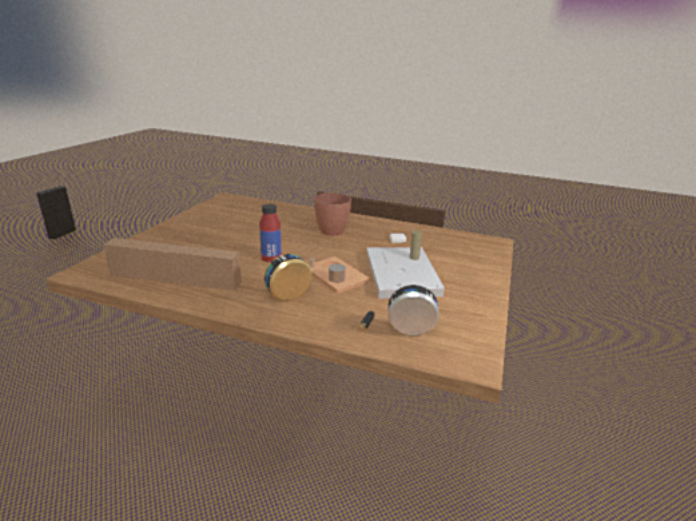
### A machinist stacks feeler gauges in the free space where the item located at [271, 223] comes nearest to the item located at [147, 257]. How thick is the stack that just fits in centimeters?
9.7

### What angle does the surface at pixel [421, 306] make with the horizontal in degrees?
90

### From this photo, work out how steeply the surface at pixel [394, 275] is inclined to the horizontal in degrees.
2

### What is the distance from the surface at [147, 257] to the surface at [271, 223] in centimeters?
24.5

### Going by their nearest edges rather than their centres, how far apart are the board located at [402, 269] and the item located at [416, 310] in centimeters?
8.7

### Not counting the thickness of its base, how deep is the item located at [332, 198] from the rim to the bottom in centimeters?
8.4

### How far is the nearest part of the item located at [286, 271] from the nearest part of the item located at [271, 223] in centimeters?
13.0

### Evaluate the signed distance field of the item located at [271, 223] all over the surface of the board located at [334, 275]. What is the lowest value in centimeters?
6.8

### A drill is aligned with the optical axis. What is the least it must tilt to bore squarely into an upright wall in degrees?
27

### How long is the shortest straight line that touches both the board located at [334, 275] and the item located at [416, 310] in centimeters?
13.9

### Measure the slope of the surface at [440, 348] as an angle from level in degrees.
0

